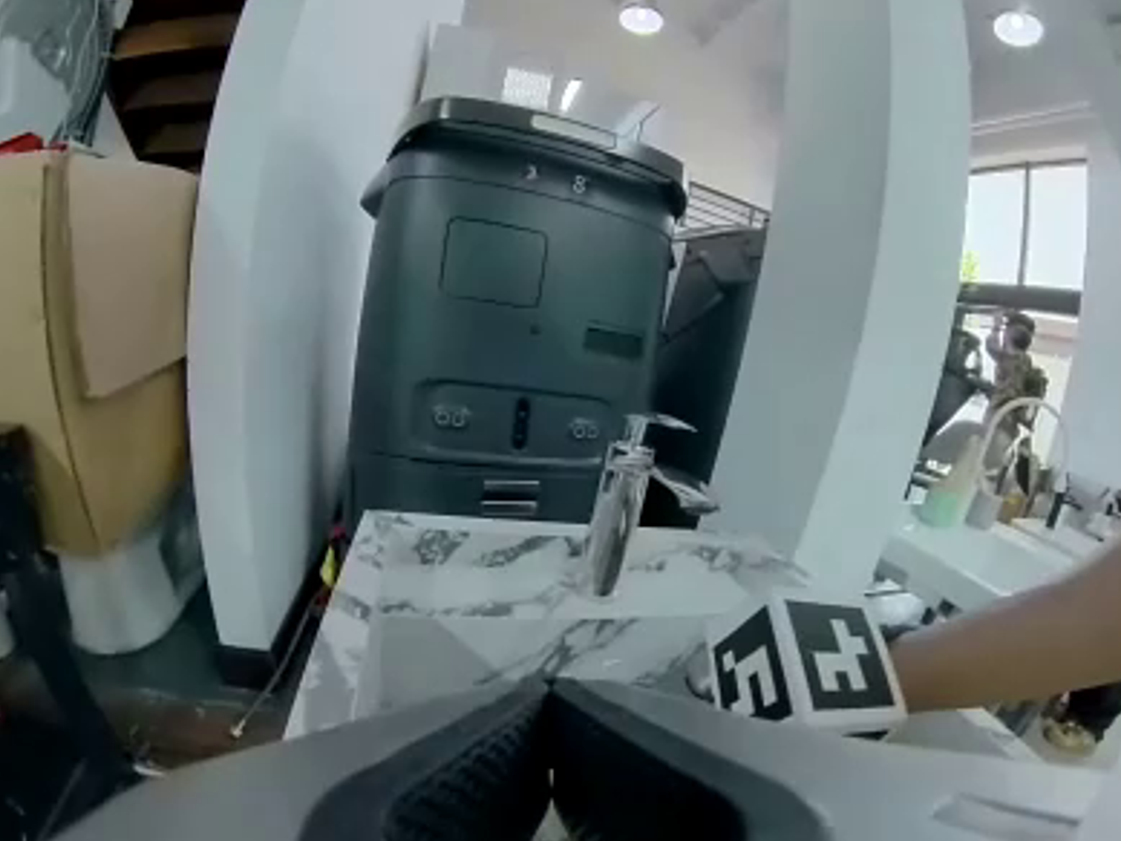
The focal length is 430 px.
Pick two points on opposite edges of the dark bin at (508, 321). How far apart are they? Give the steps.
Physical size ≈ 52.5 cm
Opposite edges: (360, 309), (663, 327)
Size in pixels = √((663 - 360)² + (327 - 309)²) = 304 px
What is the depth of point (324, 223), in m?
0.74
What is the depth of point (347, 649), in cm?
22.7
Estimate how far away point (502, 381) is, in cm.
69.0
